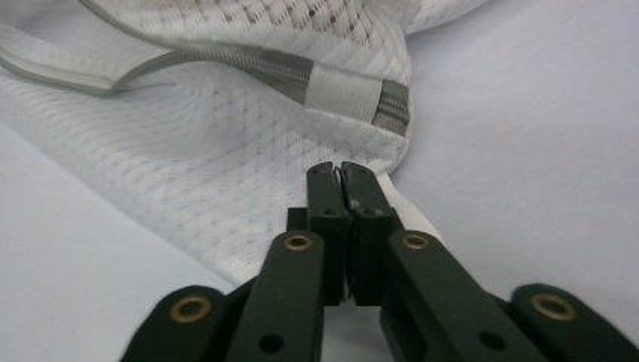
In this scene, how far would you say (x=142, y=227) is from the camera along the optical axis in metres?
0.15

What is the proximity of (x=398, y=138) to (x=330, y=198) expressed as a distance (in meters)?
0.06

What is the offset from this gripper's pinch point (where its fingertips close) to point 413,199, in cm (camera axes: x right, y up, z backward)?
(3.0, -0.1, -2.3)

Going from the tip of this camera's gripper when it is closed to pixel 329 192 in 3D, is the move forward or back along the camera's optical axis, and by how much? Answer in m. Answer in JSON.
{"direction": "back", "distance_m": 0.023}

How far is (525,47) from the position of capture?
0.17 meters

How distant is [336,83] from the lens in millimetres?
140

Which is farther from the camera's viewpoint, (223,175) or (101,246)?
(101,246)

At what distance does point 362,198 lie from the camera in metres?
0.09

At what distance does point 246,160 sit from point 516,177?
0.375 ft

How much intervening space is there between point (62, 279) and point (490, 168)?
0.653 ft

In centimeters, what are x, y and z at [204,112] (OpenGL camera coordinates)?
(-5.4, 3.2, -15.3)

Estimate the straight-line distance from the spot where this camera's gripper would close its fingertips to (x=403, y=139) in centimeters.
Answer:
4.2

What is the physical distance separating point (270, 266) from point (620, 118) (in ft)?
0.54

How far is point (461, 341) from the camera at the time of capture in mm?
46

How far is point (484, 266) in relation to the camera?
124 millimetres

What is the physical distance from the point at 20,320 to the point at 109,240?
1.80 inches

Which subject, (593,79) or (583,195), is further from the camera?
(593,79)

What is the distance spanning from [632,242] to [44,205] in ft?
0.86

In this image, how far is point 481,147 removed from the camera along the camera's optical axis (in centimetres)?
14.8

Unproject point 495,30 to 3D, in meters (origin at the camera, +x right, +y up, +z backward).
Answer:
(0.093, 0.079, -0.171)

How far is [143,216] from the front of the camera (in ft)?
0.47

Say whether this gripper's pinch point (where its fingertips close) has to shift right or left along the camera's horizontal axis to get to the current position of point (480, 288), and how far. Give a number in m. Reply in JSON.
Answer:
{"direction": "right", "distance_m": 0.019}

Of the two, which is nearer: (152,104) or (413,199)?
(413,199)

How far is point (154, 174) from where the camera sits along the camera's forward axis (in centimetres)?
13.4

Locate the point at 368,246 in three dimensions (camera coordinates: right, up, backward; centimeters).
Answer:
(1.2, -1.6, -7.8)
